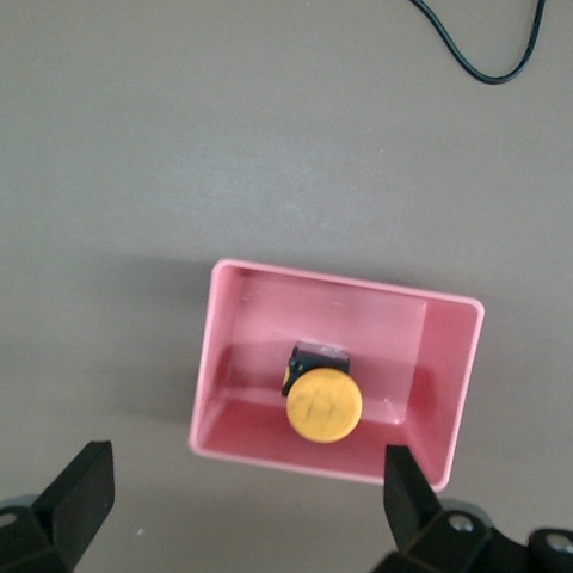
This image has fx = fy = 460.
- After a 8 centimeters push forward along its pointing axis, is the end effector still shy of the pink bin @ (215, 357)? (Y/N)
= Y
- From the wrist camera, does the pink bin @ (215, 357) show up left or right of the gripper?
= left
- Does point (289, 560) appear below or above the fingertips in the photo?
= below
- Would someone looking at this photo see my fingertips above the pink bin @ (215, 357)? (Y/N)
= N
